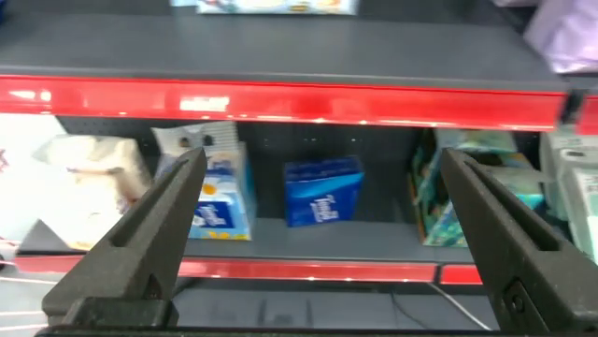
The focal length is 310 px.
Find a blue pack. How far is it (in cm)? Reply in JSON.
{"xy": [322, 183], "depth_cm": 57.1}
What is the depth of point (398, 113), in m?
0.318
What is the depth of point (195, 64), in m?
0.328
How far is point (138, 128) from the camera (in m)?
0.751
